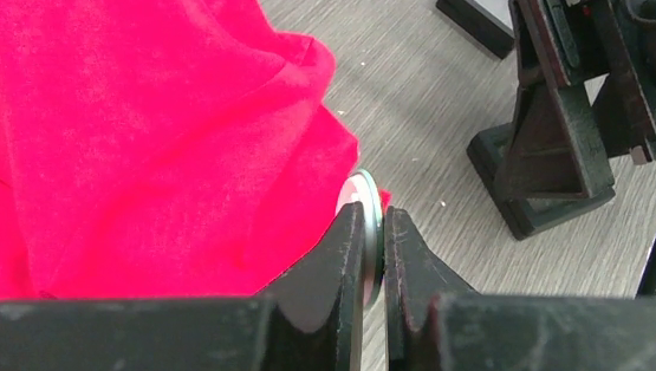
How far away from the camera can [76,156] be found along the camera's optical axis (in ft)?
0.68

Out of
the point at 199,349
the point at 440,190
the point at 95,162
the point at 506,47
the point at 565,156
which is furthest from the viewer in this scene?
the point at 506,47

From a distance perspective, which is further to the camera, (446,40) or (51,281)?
(446,40)

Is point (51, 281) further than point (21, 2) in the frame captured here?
Yes

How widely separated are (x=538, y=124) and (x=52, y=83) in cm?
21.6

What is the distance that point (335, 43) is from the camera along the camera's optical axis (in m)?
0.35

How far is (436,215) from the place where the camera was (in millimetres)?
304

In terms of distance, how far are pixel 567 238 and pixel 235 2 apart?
0.24 meters

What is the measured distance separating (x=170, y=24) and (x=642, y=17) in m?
0.20

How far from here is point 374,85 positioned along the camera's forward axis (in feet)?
1.12

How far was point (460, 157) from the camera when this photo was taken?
1.063 ft

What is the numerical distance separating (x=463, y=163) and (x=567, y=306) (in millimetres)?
300

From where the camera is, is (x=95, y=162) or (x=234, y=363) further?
(x=95, y=162)

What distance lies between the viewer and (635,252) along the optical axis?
30.9 cm

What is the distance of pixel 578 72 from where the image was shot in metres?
0.21

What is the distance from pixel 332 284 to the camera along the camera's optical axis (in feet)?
0.29

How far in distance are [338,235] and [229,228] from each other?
0.381 feet

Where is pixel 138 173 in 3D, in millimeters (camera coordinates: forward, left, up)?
(219, 77, 6)

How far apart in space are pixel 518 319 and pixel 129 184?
0.21 meters

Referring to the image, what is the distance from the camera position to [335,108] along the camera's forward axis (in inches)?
12.95

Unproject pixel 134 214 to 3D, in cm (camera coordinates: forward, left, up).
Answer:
(22.2, 7.9, -1.2)

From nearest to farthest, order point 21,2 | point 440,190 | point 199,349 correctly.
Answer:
point 199,349
point 21,2
point 440,190

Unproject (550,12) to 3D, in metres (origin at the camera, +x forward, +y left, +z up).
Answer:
(0.210, -0.097, 0.076)
